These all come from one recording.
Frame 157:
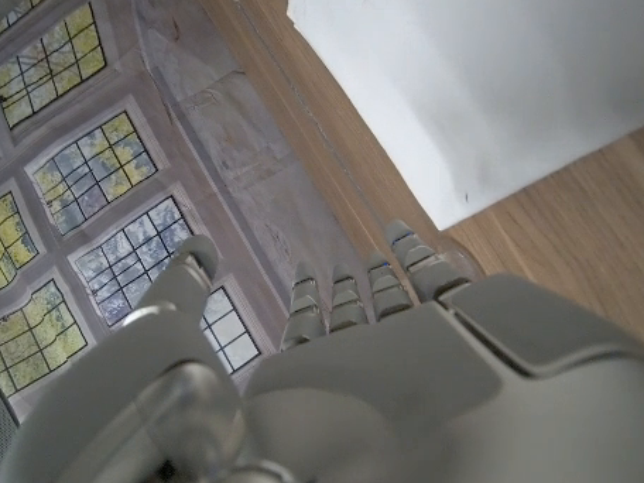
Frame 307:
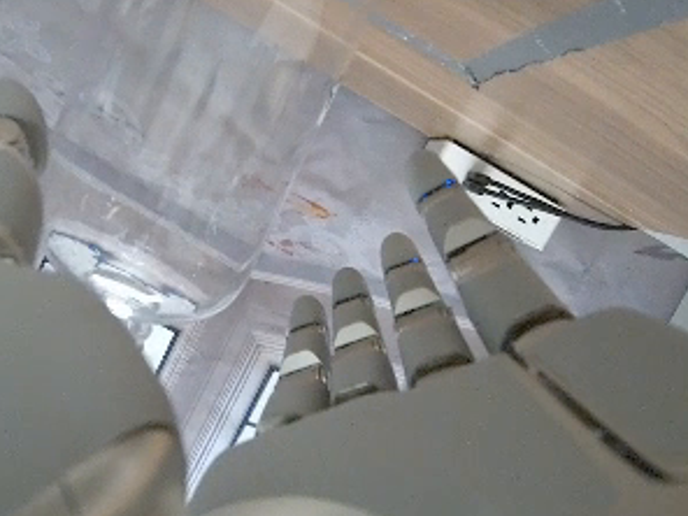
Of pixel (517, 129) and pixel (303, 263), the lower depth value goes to pixel (517, 129).
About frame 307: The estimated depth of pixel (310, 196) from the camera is 59.1 centimetres.
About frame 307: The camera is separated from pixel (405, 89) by 43.8 centimetres.
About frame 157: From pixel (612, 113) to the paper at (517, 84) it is 4.4 centimetres.
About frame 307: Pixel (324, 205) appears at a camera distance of 59.4 centimetres.
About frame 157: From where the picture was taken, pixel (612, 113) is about 14.4 centimetres away.
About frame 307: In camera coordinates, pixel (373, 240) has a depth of 60.8 centimetres.
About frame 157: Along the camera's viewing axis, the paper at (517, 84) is 17.2 centimetres out.
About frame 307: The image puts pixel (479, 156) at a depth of 54.0 centimetres.
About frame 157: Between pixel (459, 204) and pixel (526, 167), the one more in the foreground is pixel (526, 167).
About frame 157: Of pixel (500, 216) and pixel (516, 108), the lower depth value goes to pixel (516, 108).
